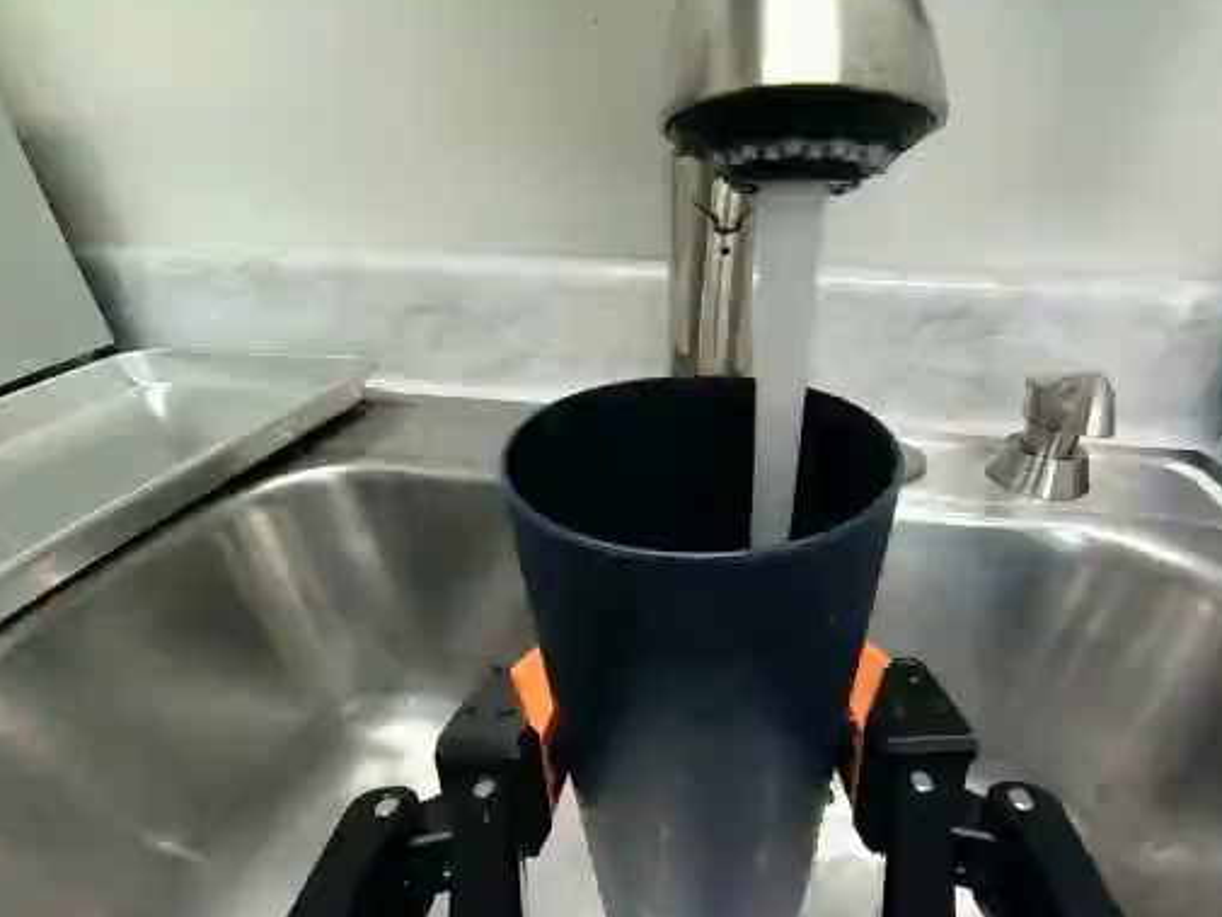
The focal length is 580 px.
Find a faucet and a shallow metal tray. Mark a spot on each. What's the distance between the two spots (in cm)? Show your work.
Faucet: pixel (1044, 463), depth: about 32.1 cm
Shallow metal tray: pixel (32, 482), depth: about 34.0 cm
Gap in the image plane: about 59.5 cm
Depth gap = 34.0 - 32.1 = 1.9 cm
Distance = sqrt(gap in the image plane^2 + depth gap^2) = sqrt(59.5^2 + 1.9^2) = 59.5 cm
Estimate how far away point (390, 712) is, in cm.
41.1
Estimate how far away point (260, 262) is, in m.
0.440
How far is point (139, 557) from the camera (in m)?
0.280
